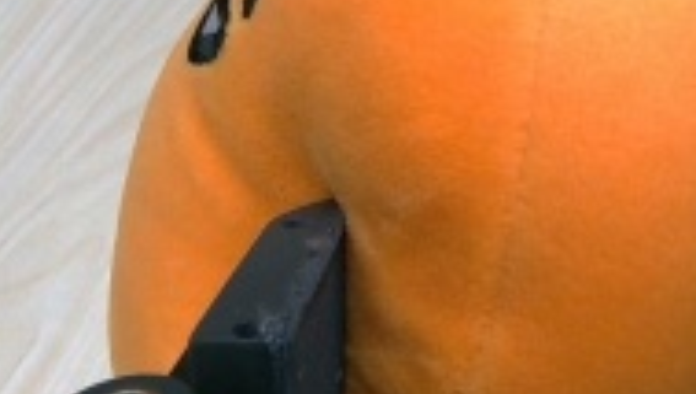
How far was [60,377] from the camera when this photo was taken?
8.38 inches

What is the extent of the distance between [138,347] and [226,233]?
0.02 meters

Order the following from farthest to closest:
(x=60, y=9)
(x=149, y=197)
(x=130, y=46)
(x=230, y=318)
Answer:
1. (x=60, y=9)
2. (x=130, y=46)
3. (x=149, y=197)
4. (x=230, y=318)

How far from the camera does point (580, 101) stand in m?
0.07

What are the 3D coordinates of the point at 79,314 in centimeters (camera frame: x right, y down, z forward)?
(-7.0, 3.1, 22.6)

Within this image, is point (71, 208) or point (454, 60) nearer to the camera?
point (454, 60)

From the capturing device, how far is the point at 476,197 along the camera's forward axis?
7.3cm

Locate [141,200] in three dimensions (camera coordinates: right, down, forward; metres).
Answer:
(-0.027, 0.001, 0.112)

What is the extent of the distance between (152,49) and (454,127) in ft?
0.80

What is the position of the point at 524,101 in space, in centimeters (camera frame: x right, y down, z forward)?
(1.6, -0.9, 7.2)

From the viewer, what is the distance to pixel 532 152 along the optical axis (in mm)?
72

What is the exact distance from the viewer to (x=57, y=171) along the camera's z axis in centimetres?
26.6

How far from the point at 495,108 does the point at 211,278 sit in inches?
1.74

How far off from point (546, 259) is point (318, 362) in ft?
0.08

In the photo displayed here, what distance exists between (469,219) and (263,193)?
3.0 cm

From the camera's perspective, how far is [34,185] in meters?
0.26

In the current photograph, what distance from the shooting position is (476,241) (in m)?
0.07

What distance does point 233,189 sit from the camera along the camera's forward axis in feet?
0.32

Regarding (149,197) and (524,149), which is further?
(149,197)

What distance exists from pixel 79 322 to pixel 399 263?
165 millimetres

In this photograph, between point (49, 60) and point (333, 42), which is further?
point (49, 60)

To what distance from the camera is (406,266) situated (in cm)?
7.8

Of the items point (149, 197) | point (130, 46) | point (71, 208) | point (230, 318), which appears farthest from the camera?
point (130, 46)
